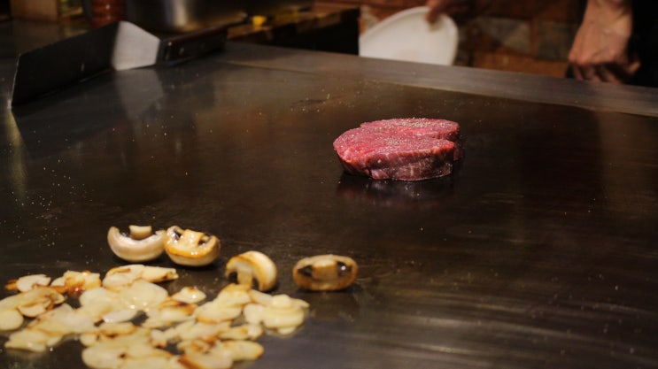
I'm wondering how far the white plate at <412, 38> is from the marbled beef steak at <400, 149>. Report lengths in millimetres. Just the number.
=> 954
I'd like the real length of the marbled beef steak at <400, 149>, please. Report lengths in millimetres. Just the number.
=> 102
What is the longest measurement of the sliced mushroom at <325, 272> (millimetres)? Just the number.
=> 45
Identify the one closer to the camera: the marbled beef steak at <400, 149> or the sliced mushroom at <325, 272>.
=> sliced mushroom
